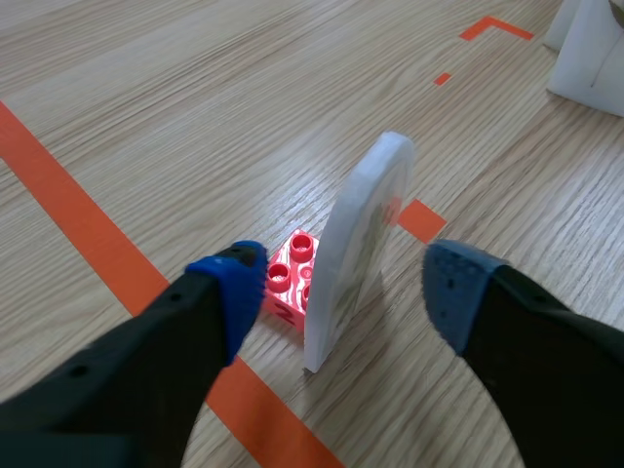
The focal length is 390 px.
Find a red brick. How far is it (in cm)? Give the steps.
Position in the image: (293, 278)
Endpoints: (282, 318), (297, 229)
Span in pixels = √((297 - 282)² + (318 - 229)²) = 90 px
Actual span ≈ 3.6 cm
Distance = focal length · actual span / span in pixels = 390 · 3.6 / 90 = 15.6 cm
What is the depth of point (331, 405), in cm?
14.2
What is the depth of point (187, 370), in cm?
9.0
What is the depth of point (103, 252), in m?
0.176
